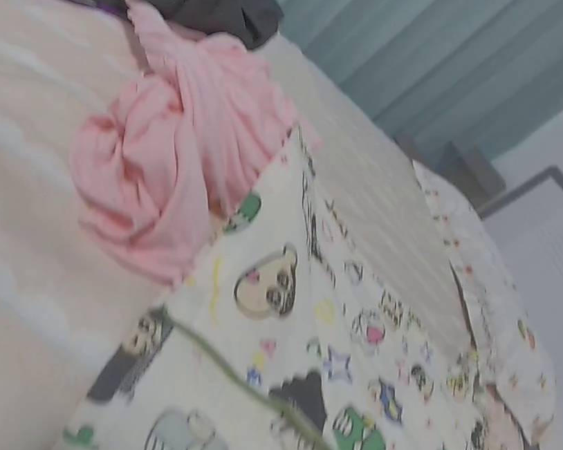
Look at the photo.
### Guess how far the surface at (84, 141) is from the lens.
Depth: 19.1 cm.

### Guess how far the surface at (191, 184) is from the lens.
Depth: 18.7 cm.

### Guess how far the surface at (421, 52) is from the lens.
Depth: 140.6 cm.

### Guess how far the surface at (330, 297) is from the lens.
Depth: 29.0 cm.

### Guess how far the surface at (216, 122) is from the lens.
Depth: 22.3 cm.

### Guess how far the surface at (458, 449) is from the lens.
Depth: 33.9 cm.

